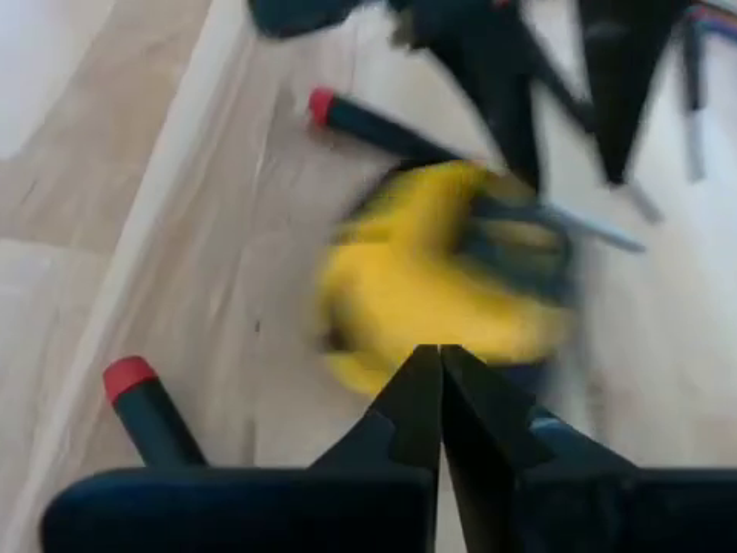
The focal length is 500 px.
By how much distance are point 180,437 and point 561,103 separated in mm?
254

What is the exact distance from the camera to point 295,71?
252 millimetres

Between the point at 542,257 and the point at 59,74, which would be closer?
the point at 542,257

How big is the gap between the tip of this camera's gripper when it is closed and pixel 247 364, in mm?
83

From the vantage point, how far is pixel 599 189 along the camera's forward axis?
247mm

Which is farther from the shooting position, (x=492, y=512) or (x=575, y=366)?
(x=575, y=366)

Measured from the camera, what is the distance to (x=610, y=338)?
0.200 meters

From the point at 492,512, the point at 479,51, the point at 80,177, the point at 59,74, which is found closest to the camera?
the point at 492,512

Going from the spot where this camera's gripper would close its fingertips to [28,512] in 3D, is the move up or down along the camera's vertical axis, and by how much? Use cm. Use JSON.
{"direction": "down", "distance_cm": 4.5}

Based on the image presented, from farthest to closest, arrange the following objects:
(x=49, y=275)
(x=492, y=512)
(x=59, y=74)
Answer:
(x=59, y=74)
(x=49, y=275)
(x=492, y=512)

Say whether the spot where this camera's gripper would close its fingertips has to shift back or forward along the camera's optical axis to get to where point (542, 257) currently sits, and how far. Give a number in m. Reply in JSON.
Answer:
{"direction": "forward", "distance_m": 0.040}

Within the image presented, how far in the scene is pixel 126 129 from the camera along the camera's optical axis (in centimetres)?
21.3

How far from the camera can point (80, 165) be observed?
200mm

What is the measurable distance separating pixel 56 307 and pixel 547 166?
22.0 centimetres

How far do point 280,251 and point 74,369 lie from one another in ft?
0.257

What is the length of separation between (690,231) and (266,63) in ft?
0.753

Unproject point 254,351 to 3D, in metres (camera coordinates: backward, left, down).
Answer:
(-0.172, 0.039, 0.025)

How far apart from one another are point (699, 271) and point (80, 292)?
0.262 m

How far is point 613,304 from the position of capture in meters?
0.210

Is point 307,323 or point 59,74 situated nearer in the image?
point 307,323

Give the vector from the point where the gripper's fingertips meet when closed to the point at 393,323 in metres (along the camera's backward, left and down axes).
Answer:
(-0.018, 0.009, -0.007)

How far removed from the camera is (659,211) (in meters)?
0.246

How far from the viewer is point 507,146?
0.530 ft

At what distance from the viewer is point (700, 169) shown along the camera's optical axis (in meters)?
0.271

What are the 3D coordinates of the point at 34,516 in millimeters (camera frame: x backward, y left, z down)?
(-137, 90, 65)

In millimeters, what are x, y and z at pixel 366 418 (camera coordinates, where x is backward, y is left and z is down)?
(-71, 0, 20)

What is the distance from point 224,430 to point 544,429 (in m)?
0.116
